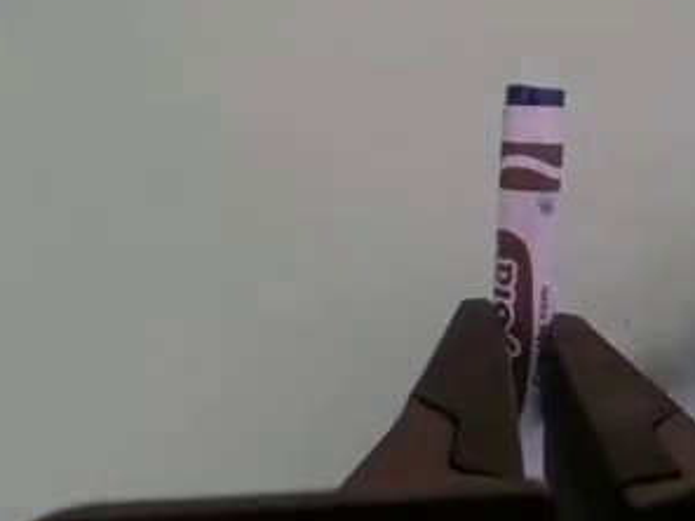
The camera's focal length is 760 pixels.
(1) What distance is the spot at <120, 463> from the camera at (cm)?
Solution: 20.2 centimeters or so.
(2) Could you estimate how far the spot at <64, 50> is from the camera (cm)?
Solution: Its depth is about 22.9 centimeters.
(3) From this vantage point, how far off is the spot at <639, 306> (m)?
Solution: It's about 0.189 meters away.
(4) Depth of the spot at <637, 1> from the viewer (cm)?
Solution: 20.4 centimeters.
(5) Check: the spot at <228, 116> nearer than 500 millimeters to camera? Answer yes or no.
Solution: Yes
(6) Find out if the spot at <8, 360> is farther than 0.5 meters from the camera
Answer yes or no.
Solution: No
